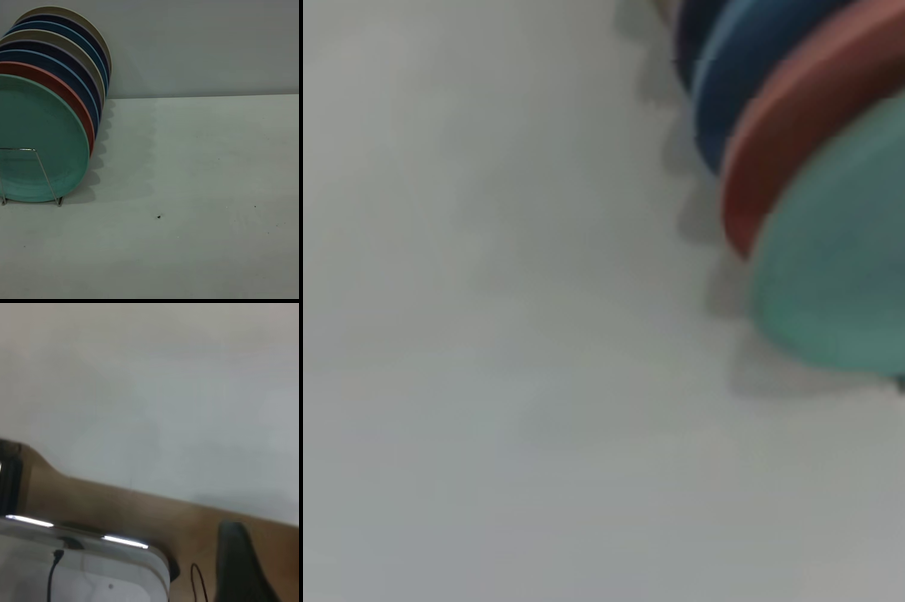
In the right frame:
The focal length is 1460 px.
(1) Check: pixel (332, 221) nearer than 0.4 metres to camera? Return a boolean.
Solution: False
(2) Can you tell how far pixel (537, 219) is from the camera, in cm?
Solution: 67.4 centimetres.
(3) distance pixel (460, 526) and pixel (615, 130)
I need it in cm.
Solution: 19.7 centimetres.
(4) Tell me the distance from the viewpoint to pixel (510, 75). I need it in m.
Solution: 0.704 metres.
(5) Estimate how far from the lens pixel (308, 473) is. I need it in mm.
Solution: 644 millimetres.
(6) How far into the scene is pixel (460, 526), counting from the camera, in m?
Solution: 0.625 metres.
